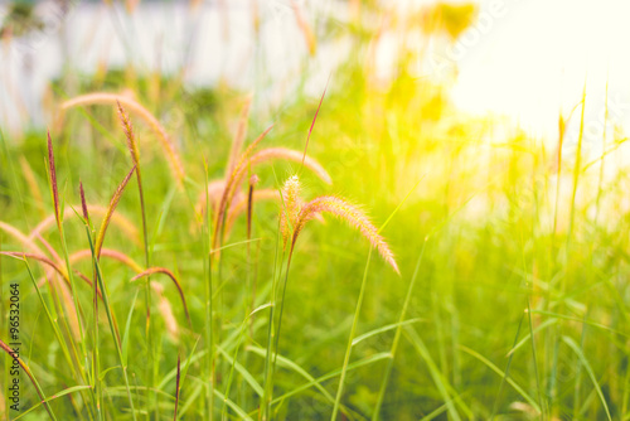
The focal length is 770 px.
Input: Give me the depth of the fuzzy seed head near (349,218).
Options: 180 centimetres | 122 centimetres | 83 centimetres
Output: 83 centimetres
